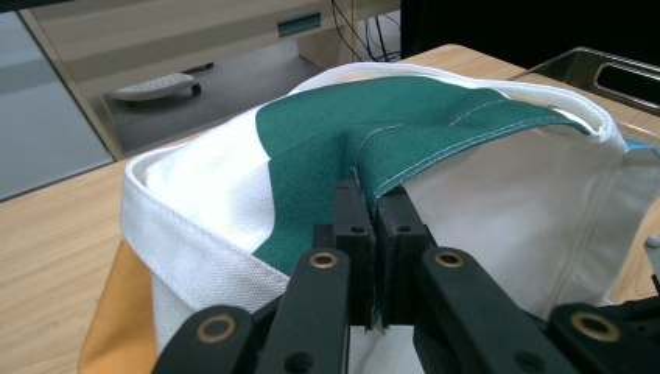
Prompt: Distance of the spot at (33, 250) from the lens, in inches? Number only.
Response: 13.5

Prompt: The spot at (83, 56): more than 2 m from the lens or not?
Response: Nope

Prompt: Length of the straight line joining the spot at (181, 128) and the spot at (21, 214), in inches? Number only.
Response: 51.0

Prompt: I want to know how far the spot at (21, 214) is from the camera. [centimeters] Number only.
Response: 38.4

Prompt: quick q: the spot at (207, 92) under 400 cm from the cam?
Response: Yep

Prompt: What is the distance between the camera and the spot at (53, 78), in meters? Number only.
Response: 1.103

